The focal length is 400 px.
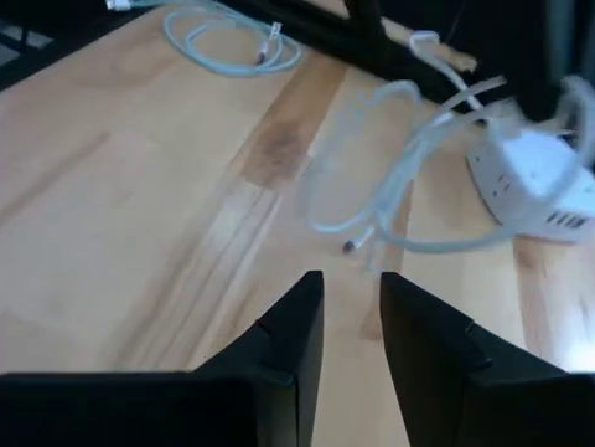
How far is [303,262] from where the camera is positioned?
253 millimetres

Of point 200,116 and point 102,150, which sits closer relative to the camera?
point 102,150

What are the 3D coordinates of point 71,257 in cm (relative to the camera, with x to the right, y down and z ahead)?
(-11.7, 1.8, 21.5)

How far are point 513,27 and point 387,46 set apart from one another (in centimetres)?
33.0

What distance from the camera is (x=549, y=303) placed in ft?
0.939

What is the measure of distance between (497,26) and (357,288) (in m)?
0.160

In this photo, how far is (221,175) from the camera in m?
0.282

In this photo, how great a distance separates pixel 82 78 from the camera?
31.0 centimetres

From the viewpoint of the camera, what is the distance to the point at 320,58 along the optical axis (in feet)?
1.436

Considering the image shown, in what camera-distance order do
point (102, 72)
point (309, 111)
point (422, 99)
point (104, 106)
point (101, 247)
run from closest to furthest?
point (101, 247)
point (104, 106)
point (102, 72)
point (309, 111)
point (422, 99)

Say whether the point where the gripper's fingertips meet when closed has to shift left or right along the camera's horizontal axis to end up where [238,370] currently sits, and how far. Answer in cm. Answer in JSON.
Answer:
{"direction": "left", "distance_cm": 2.6}

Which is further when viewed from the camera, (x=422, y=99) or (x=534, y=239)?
(x=422, y=99)

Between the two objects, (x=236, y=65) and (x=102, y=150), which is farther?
(x=236, y=65)

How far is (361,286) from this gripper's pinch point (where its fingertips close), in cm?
14.7

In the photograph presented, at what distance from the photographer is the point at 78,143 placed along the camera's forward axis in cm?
26.7

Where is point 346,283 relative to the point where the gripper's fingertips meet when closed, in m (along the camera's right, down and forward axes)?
(0.013, 0.020, 0.142)

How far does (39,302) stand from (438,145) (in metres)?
0.339

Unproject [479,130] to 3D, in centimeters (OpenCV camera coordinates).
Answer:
(20.0, -10.2, 43.0)

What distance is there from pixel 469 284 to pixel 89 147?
0.272 metres

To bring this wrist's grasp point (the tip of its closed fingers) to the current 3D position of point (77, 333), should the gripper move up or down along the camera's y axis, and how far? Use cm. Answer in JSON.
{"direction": "down", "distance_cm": 3.3}

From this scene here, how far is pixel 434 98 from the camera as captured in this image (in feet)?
1.445

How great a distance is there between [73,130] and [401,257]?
23.5cm

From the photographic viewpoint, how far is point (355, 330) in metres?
0.230

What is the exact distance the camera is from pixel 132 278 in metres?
0.216

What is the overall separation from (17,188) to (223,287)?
12.8 centimetres

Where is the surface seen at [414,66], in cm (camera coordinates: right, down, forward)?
(13.2, -17.7, 44.4)

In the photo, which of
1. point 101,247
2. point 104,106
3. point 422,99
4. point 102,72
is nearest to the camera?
point 101,247
